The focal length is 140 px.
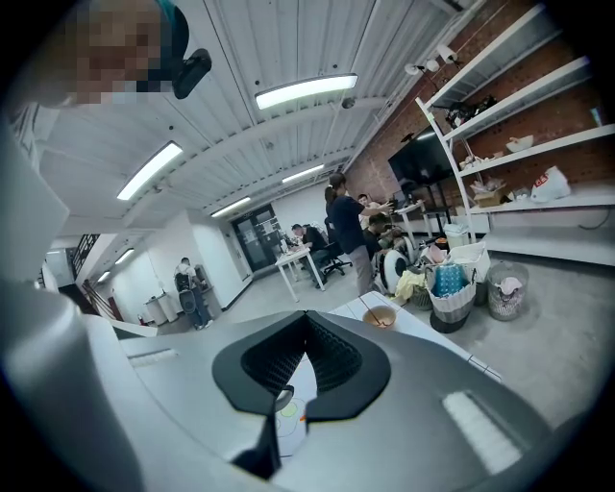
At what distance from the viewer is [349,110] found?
2.20m

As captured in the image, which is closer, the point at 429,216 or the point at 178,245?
the point at 429,216

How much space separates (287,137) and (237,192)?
223.7 cm

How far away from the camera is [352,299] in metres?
1.81

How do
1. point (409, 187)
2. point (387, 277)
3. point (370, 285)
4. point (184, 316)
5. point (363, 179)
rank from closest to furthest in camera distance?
point (387, 277), point (370, 285), point (409, 187), point (184, 316), point (363, 179)

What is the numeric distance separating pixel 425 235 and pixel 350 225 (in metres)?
2.47

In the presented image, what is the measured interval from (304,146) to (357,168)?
6.608 ft

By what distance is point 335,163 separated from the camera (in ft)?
14.66

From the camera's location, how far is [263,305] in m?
2.83

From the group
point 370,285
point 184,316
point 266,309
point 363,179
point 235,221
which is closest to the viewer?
point 370,285

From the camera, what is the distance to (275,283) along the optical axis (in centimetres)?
391.9

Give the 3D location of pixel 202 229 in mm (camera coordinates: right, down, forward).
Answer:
(-3020, -356, 3640)

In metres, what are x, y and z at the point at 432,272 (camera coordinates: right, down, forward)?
(0.982, 0.242, 0.919)

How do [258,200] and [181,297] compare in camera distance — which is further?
[258,200]

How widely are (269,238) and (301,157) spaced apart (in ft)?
9.10

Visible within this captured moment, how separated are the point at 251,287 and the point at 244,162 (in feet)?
12.34

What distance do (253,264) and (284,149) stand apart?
12.259ft

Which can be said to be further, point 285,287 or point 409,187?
point 285,287

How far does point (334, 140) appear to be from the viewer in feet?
10.74

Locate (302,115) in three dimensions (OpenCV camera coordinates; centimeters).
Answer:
(-8.4, -201.8, 190.1)

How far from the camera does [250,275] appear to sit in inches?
199.42

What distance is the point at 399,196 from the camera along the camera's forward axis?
2568mm

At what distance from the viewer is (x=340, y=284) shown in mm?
2360
